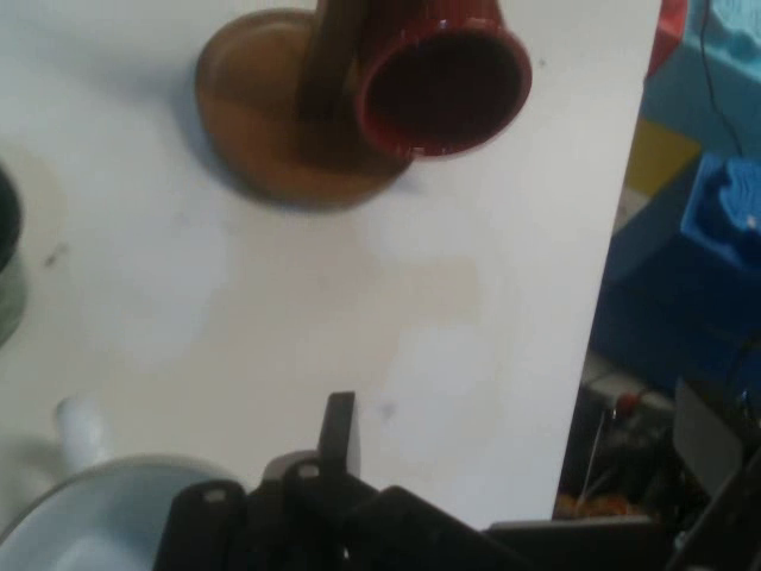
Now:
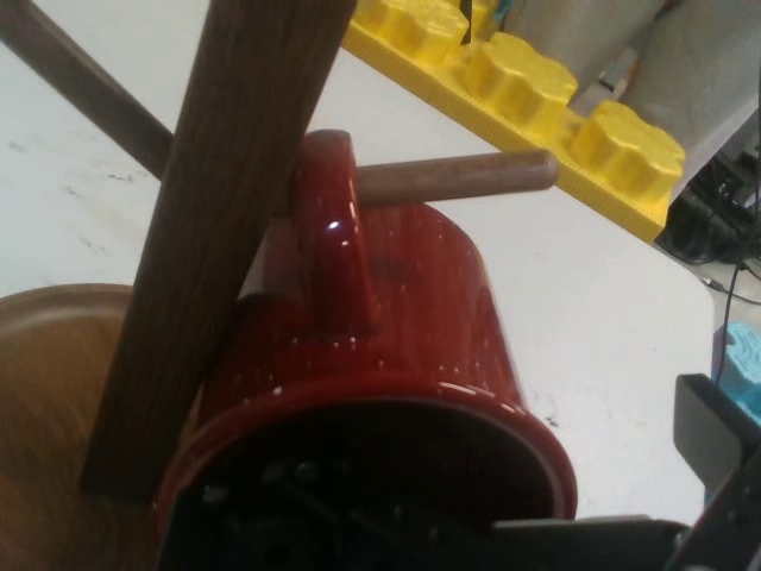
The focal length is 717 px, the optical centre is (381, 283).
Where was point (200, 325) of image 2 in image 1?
[354, 18]
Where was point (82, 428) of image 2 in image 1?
[284, 91]
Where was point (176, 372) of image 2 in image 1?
[343, 44]
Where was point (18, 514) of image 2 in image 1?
[273, 130]
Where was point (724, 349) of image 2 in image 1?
[710, 7]
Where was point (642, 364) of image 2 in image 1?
[606, 21]
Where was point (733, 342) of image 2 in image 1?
[719, 0]
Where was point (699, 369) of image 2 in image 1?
[649, 19]
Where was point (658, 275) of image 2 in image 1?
out of view
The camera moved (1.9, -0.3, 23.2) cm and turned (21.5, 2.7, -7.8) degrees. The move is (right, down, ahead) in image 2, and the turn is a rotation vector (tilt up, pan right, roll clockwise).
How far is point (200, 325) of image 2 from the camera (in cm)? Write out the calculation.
Same point in image 1: (354, 18)
Lens distortion: small
Without the rotation = (354, 18) rotated by (-21.5, -2.7, 7.8) degrees = (339, 294)
Parallax in x = 339 - 200 = 139 px
Pixels from centre = 339 - 381 = -42 px
Depth = (focal length × move right - pixels from centre × move ahead) / parallax = (717 × 1.9 - (-42) × 23.2) / 139 = (1362.3 - (-974.4)) / 139 = 2336.7 / 139 = 16.8 cm
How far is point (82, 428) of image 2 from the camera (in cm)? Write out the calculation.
Same point in image 1: (284, 91)
Lens distortion: small
Without the rotation = (284, 91) rotated by (-21.5, -2.7, 7.8) degrees = (261, 350)
Parallax in x = 261 - 82 = 179 px
Pixels from centre = 261 - 381 = -120 px
Depth = (focal length × move right - pixels from centre × move ahead) / parallax = (717 × 1.9 - (-120) × 23.2) / 179 = (1362.3 - (-2784)) / 179 = 4146.3 / 179 = 23.2 cm
